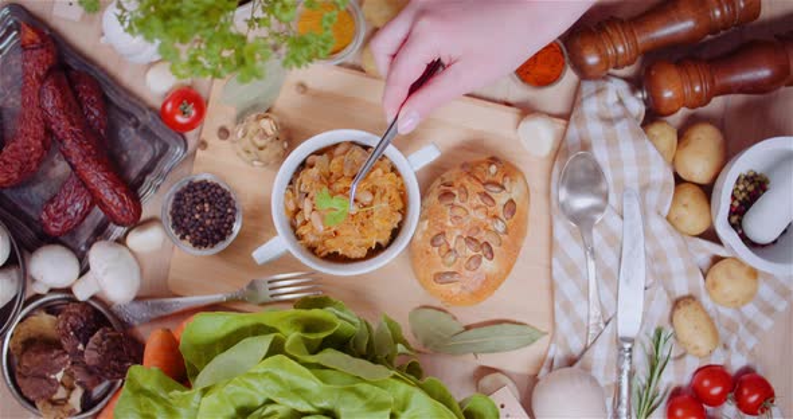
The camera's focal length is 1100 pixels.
Q1. Is the dried sausage at (74, 187) or the white ceramic bowl at (307, 254) the larger object?
A1. I think the white ceramic bowl.

Q2. What's the small white bowl with peppercorn at (202, 214)'s width (m)?
A2. It's about 0.072 meters across.

Q3. What's your best estimate of how long the metal spoon at (585, 218) is (m)?
A3. Probably 0.170 meters.

